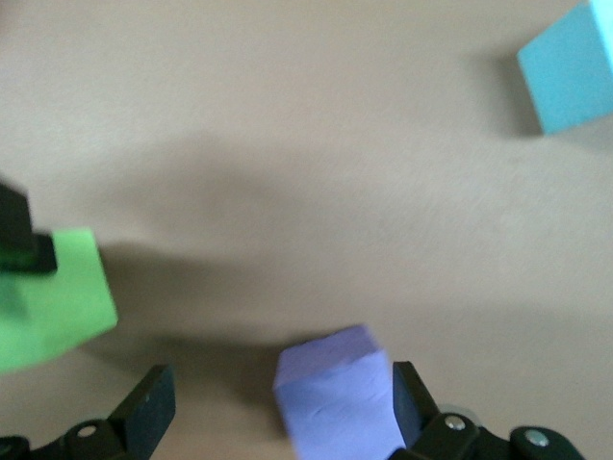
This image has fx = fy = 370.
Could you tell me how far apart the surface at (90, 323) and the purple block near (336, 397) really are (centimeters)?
Around 13.3 cm.
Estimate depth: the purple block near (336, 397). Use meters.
Close to 0.185 m.
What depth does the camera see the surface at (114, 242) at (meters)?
Looks like 0.246 m.
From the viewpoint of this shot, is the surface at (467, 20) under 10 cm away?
No.
